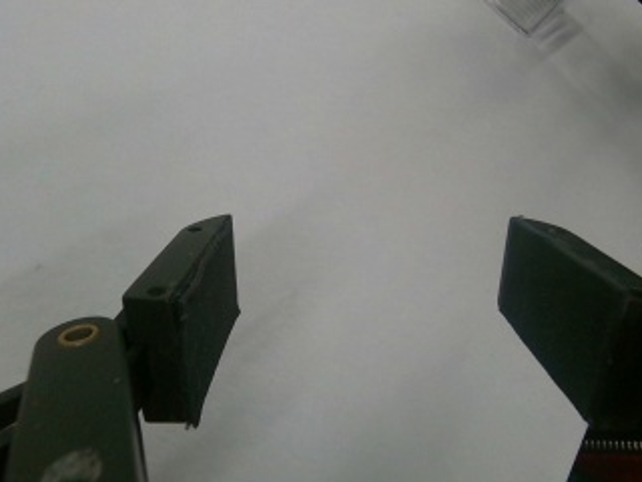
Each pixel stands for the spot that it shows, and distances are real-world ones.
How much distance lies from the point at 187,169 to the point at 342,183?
0.067 m

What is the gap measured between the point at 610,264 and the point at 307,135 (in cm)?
14.7

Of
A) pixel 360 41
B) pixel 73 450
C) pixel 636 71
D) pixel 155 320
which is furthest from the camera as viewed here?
pixel 636 71

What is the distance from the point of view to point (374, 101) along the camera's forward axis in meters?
0.231

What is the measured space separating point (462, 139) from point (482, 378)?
0.431ft

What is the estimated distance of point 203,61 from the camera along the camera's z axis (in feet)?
0.660

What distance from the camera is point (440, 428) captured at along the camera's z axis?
0.533ft

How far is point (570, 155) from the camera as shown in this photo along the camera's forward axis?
277 millimetres

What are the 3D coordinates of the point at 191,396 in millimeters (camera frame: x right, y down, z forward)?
(-22, 26, 74)

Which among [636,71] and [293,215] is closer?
[293,215]

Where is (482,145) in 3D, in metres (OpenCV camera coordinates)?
(0.092, -0.055, 0.248)

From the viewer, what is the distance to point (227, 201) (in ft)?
0.568

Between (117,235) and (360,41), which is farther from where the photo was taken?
(360,41)

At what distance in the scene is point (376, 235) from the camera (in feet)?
0.630

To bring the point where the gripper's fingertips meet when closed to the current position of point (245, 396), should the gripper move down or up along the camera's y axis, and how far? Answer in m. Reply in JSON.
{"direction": "down", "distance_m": 0.049}

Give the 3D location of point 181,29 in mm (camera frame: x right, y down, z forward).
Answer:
(-66, -100, 205)

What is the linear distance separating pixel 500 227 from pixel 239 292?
0.460 ft

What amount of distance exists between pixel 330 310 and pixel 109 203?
8.9 centimetres

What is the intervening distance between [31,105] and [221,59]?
0.272ft

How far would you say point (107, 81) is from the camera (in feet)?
0.583

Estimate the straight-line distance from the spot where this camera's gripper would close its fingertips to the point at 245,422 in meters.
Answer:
0.072

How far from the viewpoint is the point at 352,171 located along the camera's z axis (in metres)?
0.203

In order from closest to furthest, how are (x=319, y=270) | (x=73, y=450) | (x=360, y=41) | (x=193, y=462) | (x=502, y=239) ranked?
(x=73, y=450) < (x=193, y=462) < (x=319, y=270) < (x=502, y=239) < (x=360, y=41)

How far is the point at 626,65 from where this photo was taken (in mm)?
368

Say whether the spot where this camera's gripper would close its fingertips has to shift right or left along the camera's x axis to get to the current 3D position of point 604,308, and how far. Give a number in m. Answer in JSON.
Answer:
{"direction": "right", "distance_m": 0.038}

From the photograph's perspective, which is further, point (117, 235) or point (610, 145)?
point (610, 145)

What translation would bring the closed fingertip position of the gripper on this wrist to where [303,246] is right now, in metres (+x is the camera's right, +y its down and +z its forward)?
(-0.018, 0.000, 0.065)
